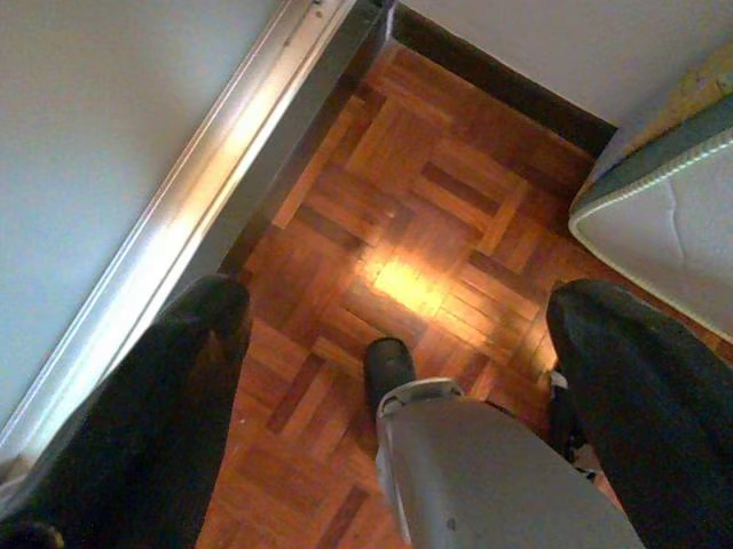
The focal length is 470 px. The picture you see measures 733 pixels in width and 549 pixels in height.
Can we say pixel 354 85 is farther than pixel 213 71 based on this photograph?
Yes

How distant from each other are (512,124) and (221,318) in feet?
2.237

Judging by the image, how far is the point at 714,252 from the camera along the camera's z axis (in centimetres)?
47.2

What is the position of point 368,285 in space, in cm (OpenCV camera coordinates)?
(0.1, 1.4, 66.2)

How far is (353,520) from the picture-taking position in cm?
61.9

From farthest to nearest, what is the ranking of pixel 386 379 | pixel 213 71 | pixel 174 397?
pixel 386 379 > pixel 213 71 > pixel 174 397

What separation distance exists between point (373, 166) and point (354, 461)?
41.8 cm

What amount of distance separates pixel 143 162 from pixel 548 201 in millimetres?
529

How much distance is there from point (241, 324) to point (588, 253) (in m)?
0.665

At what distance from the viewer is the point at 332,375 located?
0.648 m

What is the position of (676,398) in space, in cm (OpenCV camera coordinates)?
(4.3, 1.7, 6.4)

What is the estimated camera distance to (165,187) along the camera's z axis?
20.53 inches

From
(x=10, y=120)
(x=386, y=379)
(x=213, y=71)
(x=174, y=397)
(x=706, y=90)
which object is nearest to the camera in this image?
(x=174, y=397)

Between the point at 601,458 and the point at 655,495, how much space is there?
0.53 inches

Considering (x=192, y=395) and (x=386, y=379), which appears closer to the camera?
(x=192, y=395)

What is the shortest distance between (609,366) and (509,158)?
64.8 cm

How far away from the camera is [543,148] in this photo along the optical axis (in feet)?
2.210

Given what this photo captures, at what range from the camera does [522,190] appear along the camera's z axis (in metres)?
0.671

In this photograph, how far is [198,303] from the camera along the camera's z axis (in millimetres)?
83

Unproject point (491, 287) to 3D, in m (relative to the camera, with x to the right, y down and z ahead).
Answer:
(0.180, 0.017, 0.665)

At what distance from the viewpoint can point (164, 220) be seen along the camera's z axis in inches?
20.70

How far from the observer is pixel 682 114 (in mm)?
394
